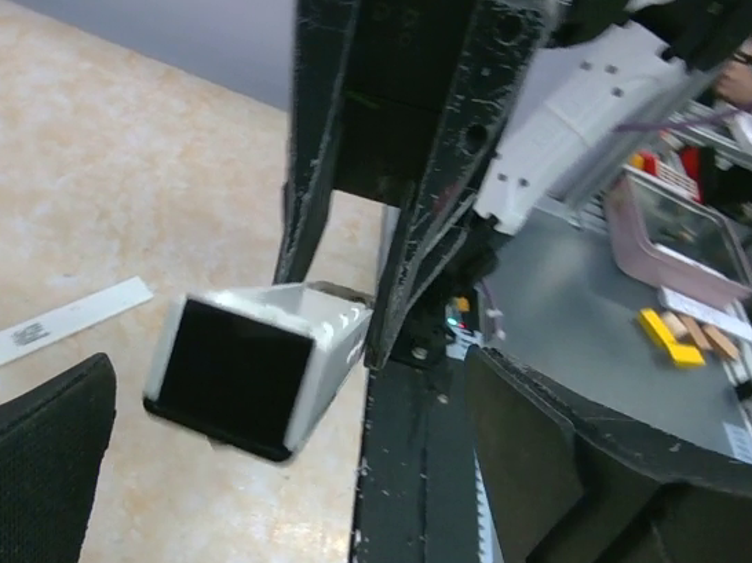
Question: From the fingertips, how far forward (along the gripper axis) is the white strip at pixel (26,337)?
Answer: 21 cm.

